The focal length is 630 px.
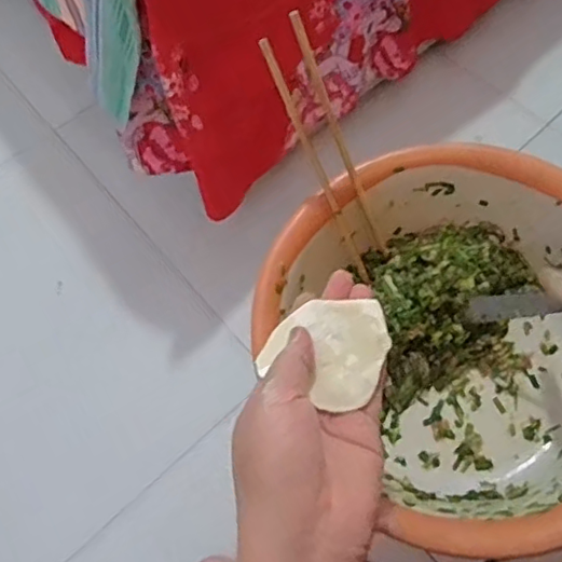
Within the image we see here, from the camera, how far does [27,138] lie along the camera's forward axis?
3.560 feet

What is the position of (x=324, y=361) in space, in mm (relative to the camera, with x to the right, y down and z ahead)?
(24, 42, 352)

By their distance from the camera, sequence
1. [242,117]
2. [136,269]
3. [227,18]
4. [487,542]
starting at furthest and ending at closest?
[136,269], [242,117], [227,18], [487,542]

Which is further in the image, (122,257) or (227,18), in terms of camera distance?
(122,257)

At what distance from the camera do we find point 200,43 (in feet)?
2.272

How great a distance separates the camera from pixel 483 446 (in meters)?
0.509

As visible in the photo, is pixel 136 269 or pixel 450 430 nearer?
pixel 450 430

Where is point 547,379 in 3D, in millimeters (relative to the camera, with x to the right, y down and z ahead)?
(219, 79, 522)

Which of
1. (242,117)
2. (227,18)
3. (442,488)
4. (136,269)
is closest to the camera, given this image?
(442,488)

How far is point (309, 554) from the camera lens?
0.281 m

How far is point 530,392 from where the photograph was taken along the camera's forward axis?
519 mm

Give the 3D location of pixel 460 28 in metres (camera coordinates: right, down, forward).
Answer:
(0.307, -0.432, 1.020)

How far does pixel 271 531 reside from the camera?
0.287m

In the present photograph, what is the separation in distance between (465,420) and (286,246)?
0.200 m

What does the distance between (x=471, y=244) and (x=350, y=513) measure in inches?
11.73

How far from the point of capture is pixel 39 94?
1.159 metres

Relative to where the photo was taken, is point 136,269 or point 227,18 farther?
point 136,269

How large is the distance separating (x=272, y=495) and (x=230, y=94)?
0.570m

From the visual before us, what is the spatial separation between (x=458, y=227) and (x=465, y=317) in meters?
0.085

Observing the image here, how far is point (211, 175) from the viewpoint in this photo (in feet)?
2.645

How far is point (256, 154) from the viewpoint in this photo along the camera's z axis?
2.734 ft

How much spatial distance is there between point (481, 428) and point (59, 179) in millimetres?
786

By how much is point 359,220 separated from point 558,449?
232mm
